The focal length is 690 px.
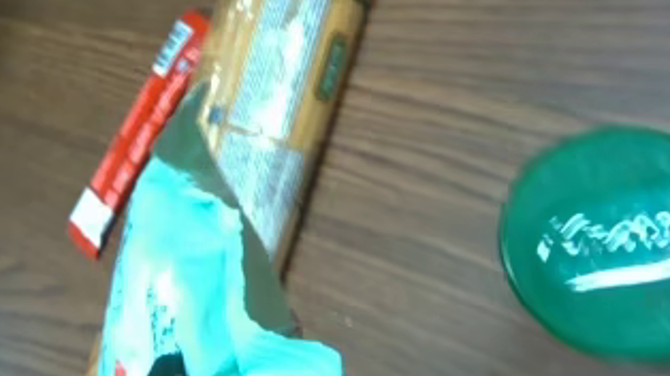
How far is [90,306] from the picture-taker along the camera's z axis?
1.311ft

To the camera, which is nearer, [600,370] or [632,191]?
[632,191]

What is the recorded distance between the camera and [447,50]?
0.327 m

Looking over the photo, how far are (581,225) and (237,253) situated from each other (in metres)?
0.140

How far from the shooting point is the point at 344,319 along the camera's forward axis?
0.328 m

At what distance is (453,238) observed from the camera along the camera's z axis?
12.31 inches

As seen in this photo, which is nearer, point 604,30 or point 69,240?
point 604,30

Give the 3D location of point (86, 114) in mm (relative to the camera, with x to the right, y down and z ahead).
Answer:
(-161, -47, 429)

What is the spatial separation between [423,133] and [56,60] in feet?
0.886

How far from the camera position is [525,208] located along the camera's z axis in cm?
21.7

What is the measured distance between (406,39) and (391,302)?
12.3 centimetres

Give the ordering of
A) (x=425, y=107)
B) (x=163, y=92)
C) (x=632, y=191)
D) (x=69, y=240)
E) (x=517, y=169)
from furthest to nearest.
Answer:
(x=69, y=240), (x=163, y=92), (x=425, y=107), (x=517, y=169), (x=632, y=191)

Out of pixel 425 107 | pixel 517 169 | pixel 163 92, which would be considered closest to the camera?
pixel 517 169

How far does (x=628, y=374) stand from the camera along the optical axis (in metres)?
0.276

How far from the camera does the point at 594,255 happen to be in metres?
0.208

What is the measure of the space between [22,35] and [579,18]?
0.373 metres

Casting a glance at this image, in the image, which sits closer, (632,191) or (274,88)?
(632,191)

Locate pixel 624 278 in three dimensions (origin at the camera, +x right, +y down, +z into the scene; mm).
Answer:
(77, 24, 204)

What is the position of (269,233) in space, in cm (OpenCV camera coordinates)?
(-3.2, 2.1, 32.9)

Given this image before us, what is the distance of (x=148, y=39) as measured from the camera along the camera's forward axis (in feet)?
1.363

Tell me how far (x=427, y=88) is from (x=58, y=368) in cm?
26.9

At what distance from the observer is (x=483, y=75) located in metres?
0.318

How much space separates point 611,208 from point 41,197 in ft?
1.156
